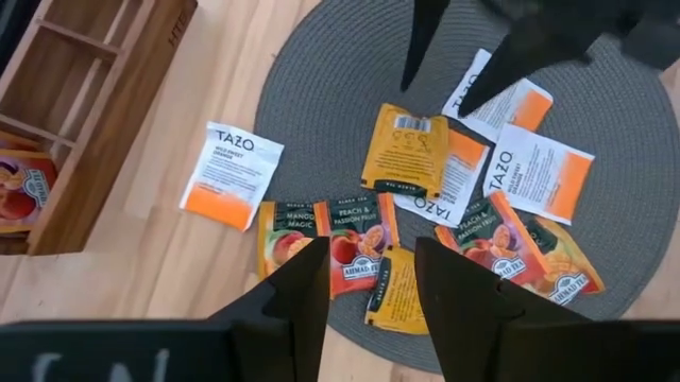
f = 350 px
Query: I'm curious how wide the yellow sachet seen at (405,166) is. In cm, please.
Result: Something like 6 centimeters.
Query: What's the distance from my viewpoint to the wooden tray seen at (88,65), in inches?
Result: Somewhere near 11 inches.
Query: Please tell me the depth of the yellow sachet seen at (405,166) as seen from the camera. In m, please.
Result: Estimated at 0.28 meters.
